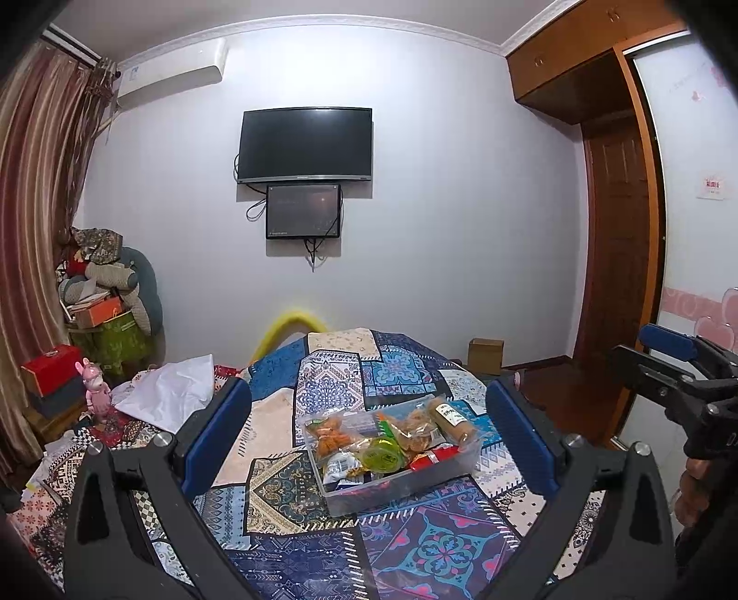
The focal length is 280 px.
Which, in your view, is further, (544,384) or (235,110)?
(544,384)

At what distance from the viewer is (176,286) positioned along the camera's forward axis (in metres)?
1.419

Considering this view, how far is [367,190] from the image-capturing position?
149.2 cm

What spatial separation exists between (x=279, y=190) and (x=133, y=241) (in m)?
1.056

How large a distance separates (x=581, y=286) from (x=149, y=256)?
3.119 m

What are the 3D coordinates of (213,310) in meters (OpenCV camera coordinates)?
(-0.919, 0.073, 1.490)

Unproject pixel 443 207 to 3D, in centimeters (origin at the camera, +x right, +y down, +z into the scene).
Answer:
(43.1, -53.3, 157.6)

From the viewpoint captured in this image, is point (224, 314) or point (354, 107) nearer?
point (354, 107)

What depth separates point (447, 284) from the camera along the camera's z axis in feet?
5.516

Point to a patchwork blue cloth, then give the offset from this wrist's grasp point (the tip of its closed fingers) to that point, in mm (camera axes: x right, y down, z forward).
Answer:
(332, 388), offset (-92, 188, 546)

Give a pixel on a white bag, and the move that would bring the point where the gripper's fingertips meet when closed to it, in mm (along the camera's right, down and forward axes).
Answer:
[171,393], offset (-701, 299, 650)

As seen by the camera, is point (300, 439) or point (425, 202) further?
point (425, 202)

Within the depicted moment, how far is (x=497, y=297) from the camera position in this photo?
176.3 cm

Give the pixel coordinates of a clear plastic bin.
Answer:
(397, 489)

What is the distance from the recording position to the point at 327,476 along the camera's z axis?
1.106ft

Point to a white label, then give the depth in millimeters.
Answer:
(450,418), 402 millimeters

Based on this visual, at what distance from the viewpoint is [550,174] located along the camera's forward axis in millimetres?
1637

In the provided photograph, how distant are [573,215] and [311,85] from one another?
2085mm

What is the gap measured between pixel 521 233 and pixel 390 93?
4.072ft

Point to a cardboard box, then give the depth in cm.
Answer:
[485,356], 148.4 cm

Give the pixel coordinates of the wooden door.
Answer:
[618, 277]

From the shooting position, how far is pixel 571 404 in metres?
1.482

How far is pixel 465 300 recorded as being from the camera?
1.725 metres
